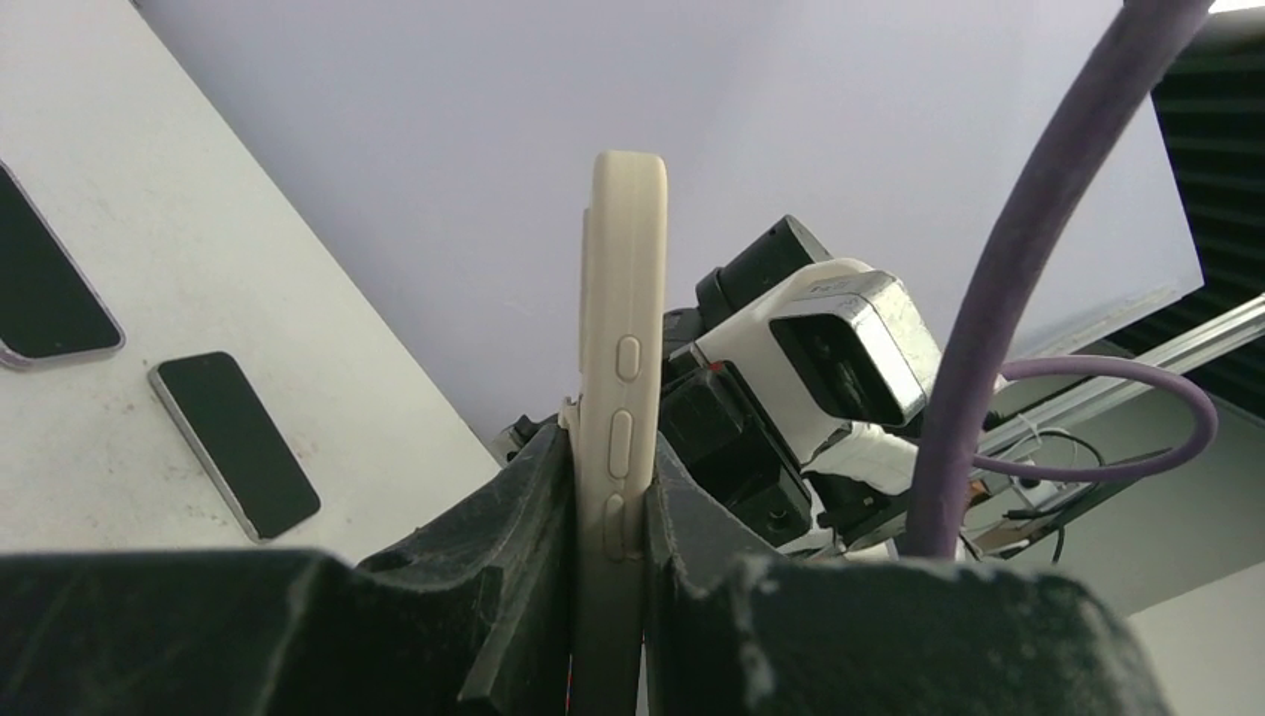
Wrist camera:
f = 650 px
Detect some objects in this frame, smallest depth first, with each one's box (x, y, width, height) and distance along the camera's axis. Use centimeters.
1. black smartphone: [0, 164, 124, 204], 39.0 cm
2. black smartphone: [149, 352, 172, 189], 46.6 cm

